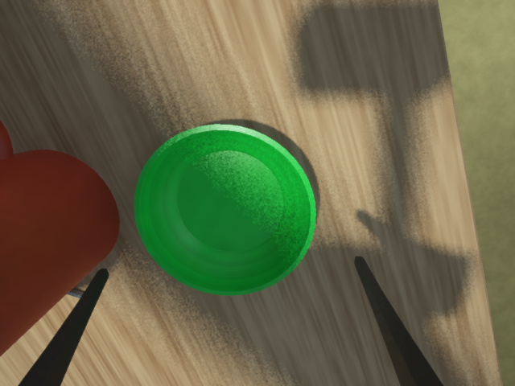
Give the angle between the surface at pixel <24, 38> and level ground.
~0 deg
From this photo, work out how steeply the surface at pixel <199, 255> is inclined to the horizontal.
~44 deg
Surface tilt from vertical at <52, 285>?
~0 deg
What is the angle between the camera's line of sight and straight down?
~18 deg
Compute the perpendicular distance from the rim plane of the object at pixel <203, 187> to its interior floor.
~2.2 centimeters
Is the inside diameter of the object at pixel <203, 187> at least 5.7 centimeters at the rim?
yes
